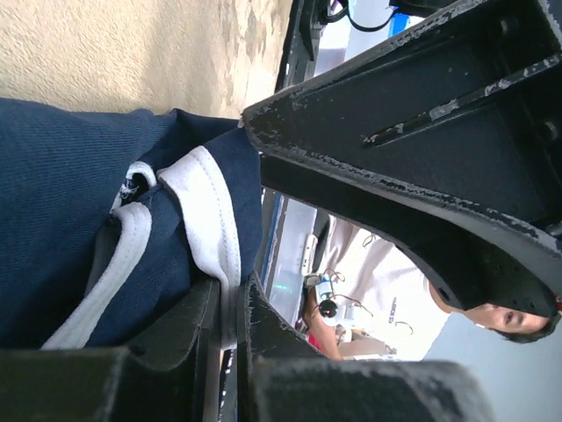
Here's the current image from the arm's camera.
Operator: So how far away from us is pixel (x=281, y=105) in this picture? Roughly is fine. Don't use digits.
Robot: eleven centimetres
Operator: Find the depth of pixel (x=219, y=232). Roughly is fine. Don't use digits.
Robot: twelve centimetres
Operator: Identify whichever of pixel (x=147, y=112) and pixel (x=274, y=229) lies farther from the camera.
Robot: pixel (x=274, y=229)
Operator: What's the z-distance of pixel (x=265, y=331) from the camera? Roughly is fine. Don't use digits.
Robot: eight centimetres
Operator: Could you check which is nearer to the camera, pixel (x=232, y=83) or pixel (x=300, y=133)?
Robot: pixel (x=300, y=133)
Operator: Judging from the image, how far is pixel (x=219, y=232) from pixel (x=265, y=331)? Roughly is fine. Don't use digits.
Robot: four centimetres
